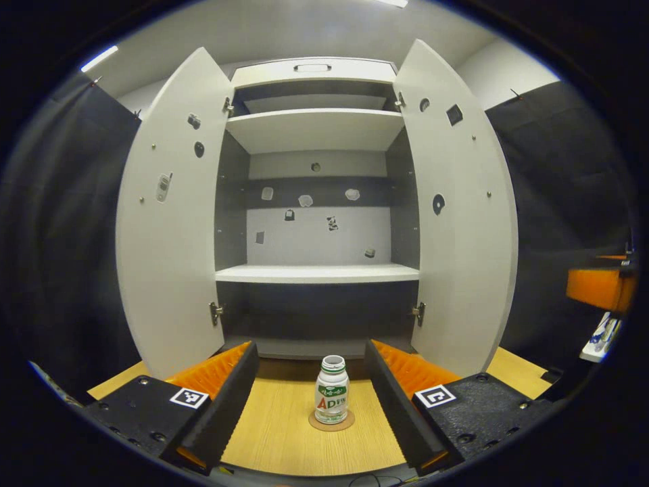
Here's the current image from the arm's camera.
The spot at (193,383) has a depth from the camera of 7.2 centimeters.
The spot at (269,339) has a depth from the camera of 46.9 centimeters.
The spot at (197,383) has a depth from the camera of 7.4 centimeters.
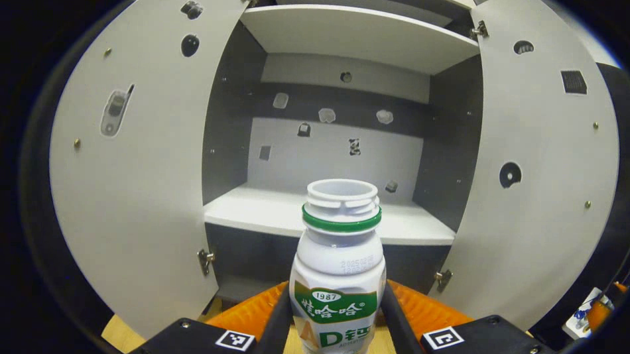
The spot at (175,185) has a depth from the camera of 24.5 centimeters.
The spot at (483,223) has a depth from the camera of 24.5 centimeters.
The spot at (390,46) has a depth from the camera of 39.9 centimeters.
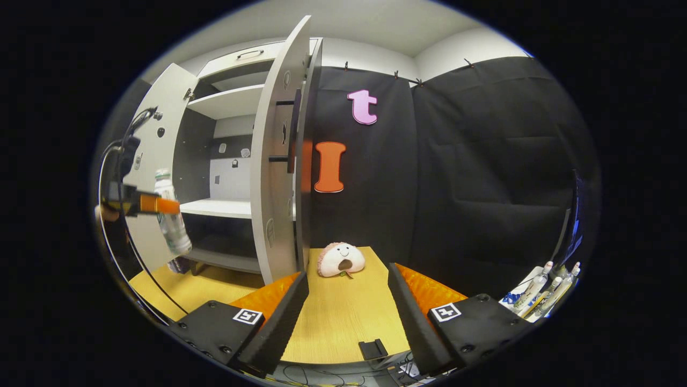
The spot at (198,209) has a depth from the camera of 43.1 centimeters.
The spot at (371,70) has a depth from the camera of 95.7 centimeters.
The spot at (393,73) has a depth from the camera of 100.0 centimeters.
